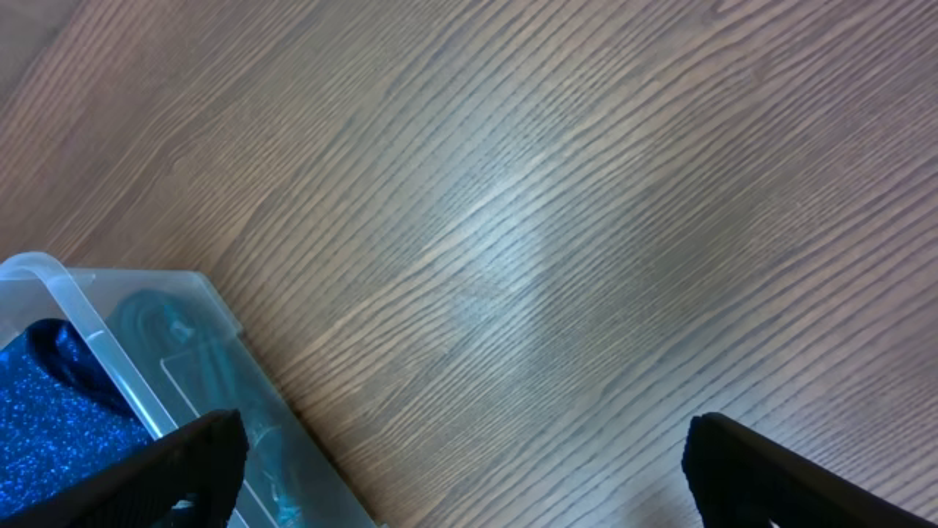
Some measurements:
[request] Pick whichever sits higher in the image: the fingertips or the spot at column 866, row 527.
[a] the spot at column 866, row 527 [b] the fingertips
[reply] [b]
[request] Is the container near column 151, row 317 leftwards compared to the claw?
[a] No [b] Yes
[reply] [b]
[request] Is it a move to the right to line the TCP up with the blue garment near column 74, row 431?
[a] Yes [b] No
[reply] [b]
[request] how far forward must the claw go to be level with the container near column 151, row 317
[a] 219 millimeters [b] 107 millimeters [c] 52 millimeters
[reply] [a]
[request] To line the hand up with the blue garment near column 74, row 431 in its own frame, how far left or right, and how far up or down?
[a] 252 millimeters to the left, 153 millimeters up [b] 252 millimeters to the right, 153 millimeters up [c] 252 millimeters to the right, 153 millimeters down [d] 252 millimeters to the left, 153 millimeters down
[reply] [d]
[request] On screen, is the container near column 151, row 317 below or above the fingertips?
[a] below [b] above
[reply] [b]
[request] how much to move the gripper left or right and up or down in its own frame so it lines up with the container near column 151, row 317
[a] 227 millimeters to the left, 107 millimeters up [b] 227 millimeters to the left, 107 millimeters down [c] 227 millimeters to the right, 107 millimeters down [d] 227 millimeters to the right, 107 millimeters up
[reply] [b]
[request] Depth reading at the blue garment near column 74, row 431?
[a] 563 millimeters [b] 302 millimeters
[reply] [b]
